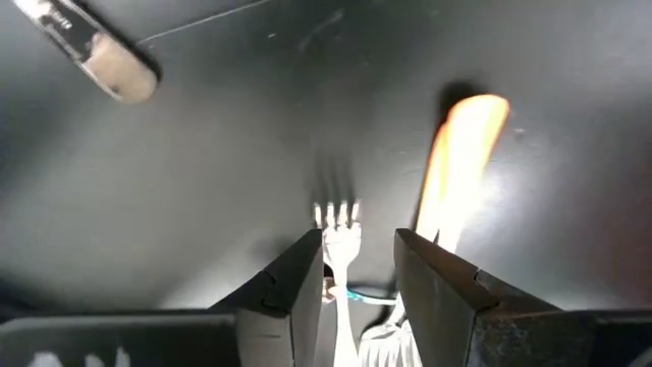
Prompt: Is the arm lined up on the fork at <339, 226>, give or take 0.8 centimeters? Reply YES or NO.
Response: NO

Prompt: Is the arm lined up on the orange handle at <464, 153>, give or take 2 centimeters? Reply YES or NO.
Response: NO

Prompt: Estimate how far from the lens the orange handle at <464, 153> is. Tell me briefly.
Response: About 13.0 centimeters from the camera.

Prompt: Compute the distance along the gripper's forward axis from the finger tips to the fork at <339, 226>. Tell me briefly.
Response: Still 4.7 centimeters.

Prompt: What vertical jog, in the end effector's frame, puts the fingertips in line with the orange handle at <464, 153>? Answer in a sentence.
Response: Move the gripper 2.3 centimeters up.

